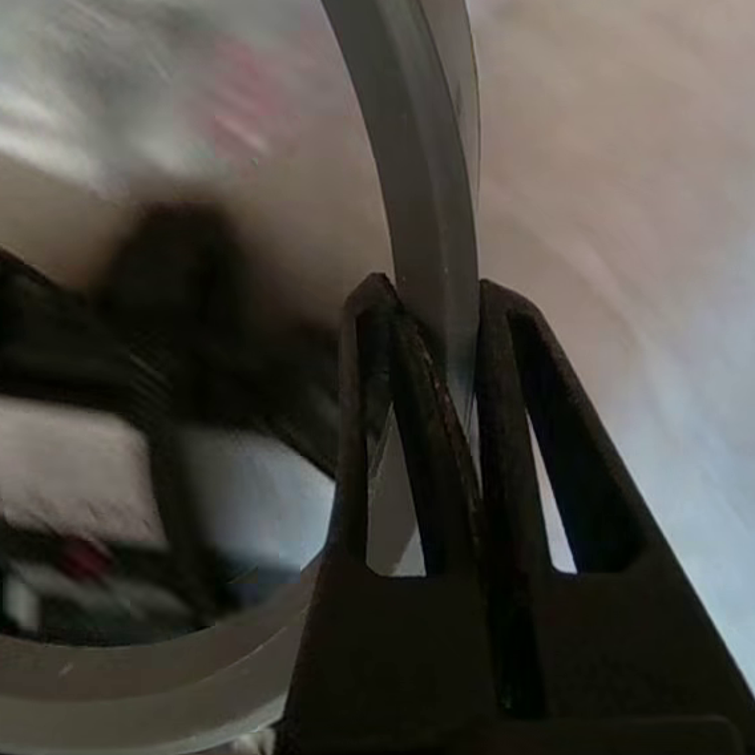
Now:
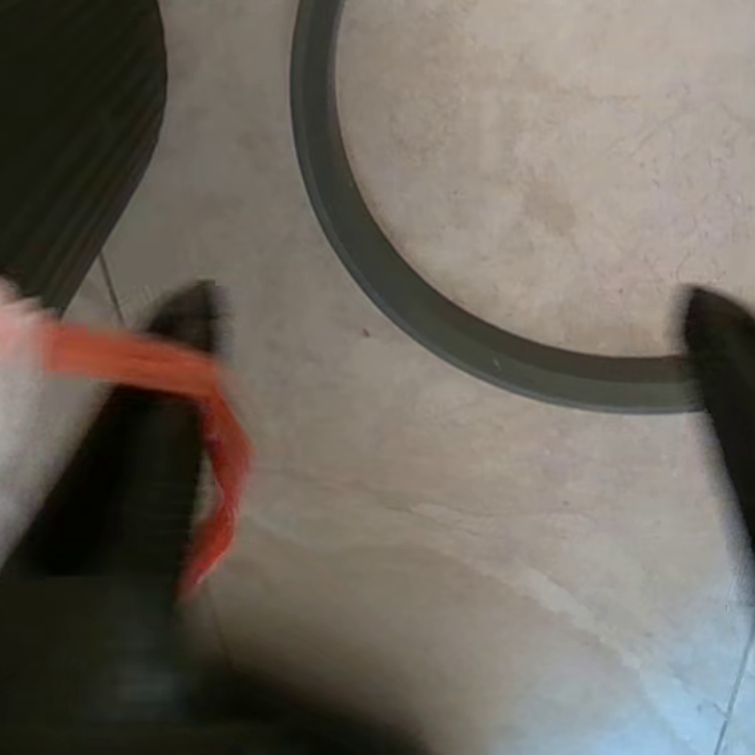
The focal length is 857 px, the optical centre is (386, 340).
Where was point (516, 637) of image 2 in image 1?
[564, 309]
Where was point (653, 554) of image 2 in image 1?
[676, 231]
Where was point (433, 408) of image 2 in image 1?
[546, 87]
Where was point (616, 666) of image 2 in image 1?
[632, 342]
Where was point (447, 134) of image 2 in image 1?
out of view
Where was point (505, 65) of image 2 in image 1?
out of view
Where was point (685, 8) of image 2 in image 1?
out of view
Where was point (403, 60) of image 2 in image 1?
out of view
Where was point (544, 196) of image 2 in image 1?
out of view
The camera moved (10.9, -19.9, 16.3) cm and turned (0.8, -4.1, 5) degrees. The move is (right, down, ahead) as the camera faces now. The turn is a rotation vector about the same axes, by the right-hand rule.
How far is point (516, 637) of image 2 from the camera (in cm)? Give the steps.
Match in image 1: (564, 309)
Lens distortion: small
With the camera's turn undone = (564, 309) rotated by (-0.8, 4.1, -5) degrees = (626, 302)
Shift in y = 302 - 637 = -335 px
Pixels from centre = 302 - 340 = -38 px
Depth = (focal length · move down - pixels from centre · move ahead) / shift = (857 · (-19.9) - (-38) · 16.3) / (-335) = (-17054.3 - (-619.4)) / (-335) = -16434.9 / (-335) = 49.1 cm
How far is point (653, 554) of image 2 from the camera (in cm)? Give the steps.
Match in image 1: (676, 231)
Lens distortion: small
With the camera's turn undone = (676, 231) rotated by (-0.8, 4.1, -5) degrees = (735, 212)
Shift in y = 212 - 554 = -342 px
Pixels from centre = 212 - 340 = -128 px
Depth = (focal length · move down - pixels from centre · move ahead) / shift = (857 · (-19.9) - (-128) · 16.3) / (-342) = (-17054.3 - (-2086.4)) / (-342) = -14967.9 / (-342) = 43.8 cm
